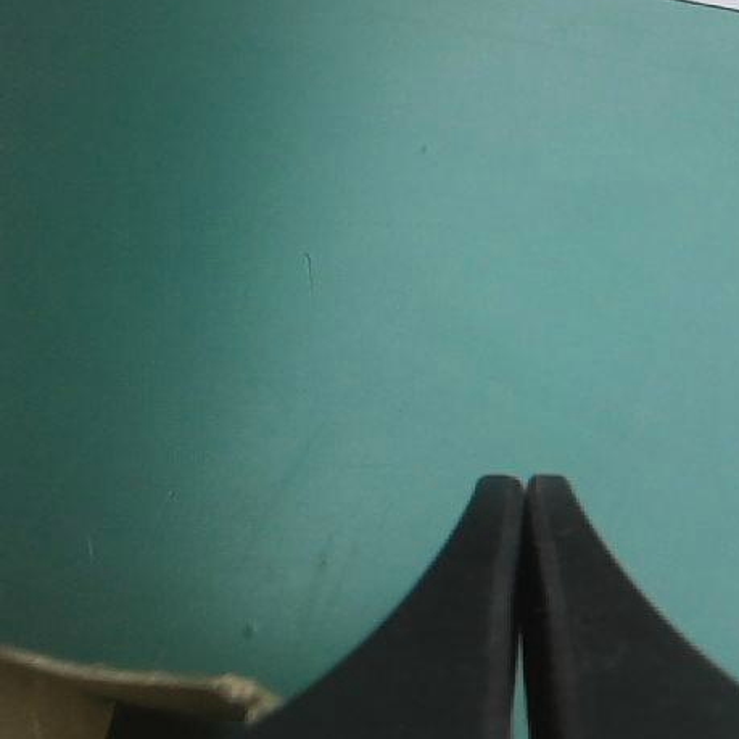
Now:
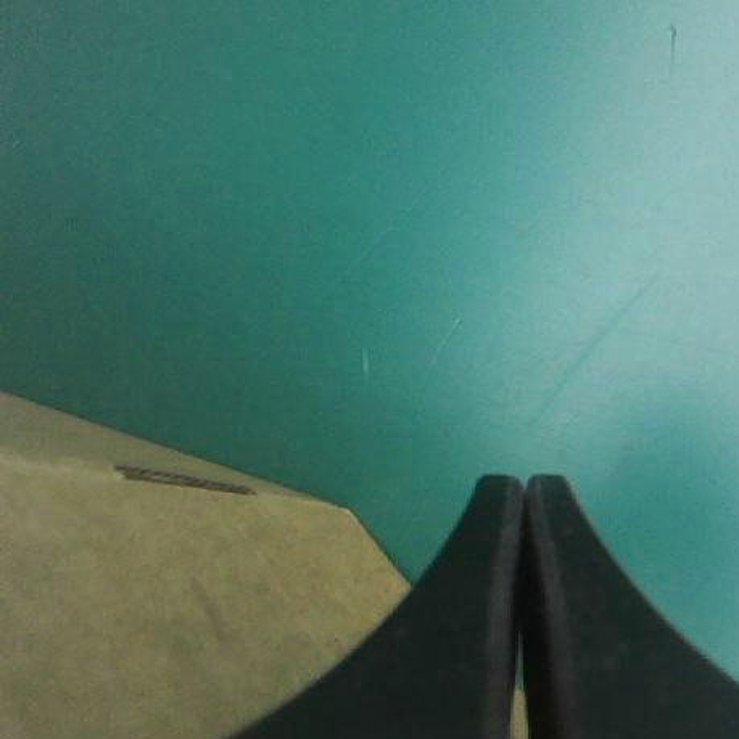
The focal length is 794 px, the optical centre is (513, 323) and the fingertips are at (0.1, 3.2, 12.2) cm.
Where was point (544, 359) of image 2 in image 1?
[248, 504]
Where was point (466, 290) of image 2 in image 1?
[175, 467]
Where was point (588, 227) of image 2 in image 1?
[266, 398]
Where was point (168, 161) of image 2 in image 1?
out of view
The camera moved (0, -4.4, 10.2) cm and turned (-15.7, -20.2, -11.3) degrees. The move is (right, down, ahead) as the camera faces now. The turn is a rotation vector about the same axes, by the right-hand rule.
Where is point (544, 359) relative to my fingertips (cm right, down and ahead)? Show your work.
Match in image 1: (248, 504)
Lens distortion: small
With the camera's turn undone = (248, 504) rotated by (15.7, 20.2, 11.3) degrees = (532, 254)
Shift in y = 254 - 359 = -105 px
Pixels from centre = 254 - 323 = -69 px
Depth = (focal length × move down - pixels from centre × move ahead) / shift = (794 × (-4.4) - (-69) × 10.2) / (-105) = (-3493.6 - (-703.8)) / (-105) = -2789.8 / (-105) = 26.6 cm
Right of the camera = (x - centre x) × depth / focal length = (544 - 513) × 26.6 / 794 = 1.0 cm
Down from the camera = (y - centre y) × depth / focal length = (359 - 323) × 26.6 / 794 = 1.2 cm
Offset = (right, down, depth) - fingertips = (1.0, 1.2, 26.6) - (0.1, 3.2, 12.2) = (0.9, -2.0, 14.4) cm
Between the fingers? no
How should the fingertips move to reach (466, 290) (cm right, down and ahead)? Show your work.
Match in image 1: (175, 467)
Lens distortion: small
With the camera's turn undone = (175, 467) rotated by (15.7, 20.2, 11.3) degrees = (475, 207)
Shift in y = 207 - 290 = -83 px
Pixels from centre = 207 - 323 = -116 px
Depth = (focal length × move down - pixels from centre × move ahead) / shift = (794 × (-4.4) - (-116) × 10.2) / (-83) = (-3493.6 - (-1183.2)) / (-83) = -2310.4 / (-83) = 27.8 cm
Right of the camera = (x - centre x) × depth / focal length = (466 - 513) × 27.8 / 794 = -1.6 cm
Down from the camera = (y - centre y) × depth / focal length = (290 - 323) × 27.8 / 794 = -1.2 cm
Offset = (right, down, depth) - fingertips = (-1.6, -1.2, 27.8) - (0.1, 3.2, 12.2) = (-1.7, -4.4, 15.6) cm
Between the fingers? no
